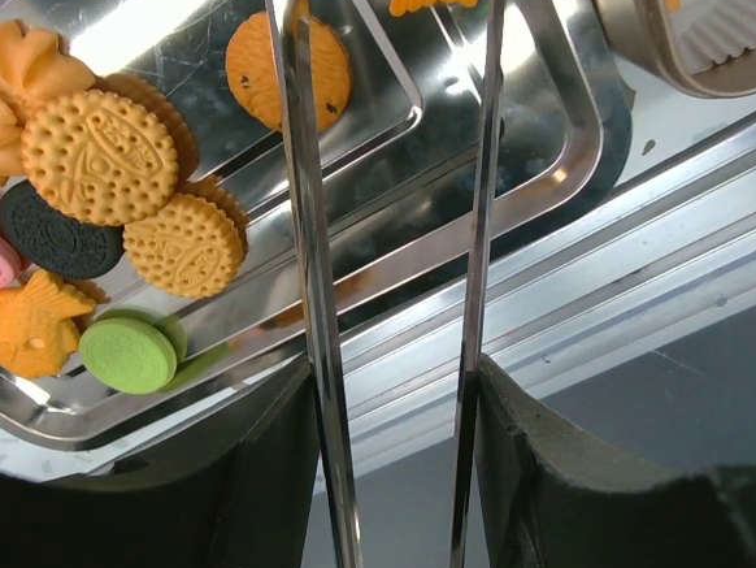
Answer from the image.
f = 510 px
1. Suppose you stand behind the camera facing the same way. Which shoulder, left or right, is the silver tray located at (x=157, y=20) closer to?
Left.
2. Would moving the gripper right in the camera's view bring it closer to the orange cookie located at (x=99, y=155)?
No.
